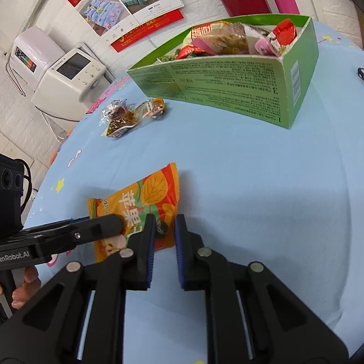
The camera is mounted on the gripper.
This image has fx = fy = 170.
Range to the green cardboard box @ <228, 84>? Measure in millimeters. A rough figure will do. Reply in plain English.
Around 140mm.

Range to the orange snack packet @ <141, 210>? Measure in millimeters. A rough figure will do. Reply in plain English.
Around 136mm.

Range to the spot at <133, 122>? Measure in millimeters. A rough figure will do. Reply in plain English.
Around 249mm.

